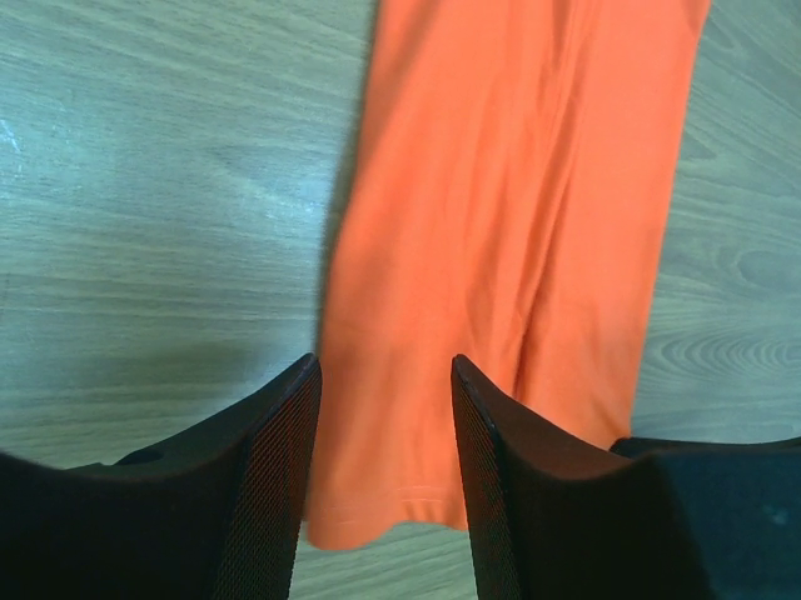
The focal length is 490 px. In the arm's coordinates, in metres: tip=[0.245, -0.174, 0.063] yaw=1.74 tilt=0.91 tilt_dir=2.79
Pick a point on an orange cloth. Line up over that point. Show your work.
Orange cloth: at (498, 243)
Where the gripper would land: (320, 342)
Gap right in the image ≈ 0.088 m
Gap up in the image ≈ 0.038 m
Image right, in the arm's axes = (cos(yaw), sin(yaw)) = (cos(1.74), sin(1.74)) = (-0.168, 0.986)
Image up, in the arm's axes = (-sin(yaw), cos(yaw)) = (-0.986, -0.168)
Move = gap right × image right + gap up × image up = 0.088 × (-0.168, 0.986) + 0.038 × (-0.986, -0.168) = (-0.052, 0.080) m
Goal = tip + move = (0.245, -0.174) + (-0.052, 0.080) = (0.193, -0.094) m
Distance to move = √((-0.052)² + 0.080²) = 0.095 m
Lined up before the move (within 0.02 m)? 0.095 ≥ 0.02, so no
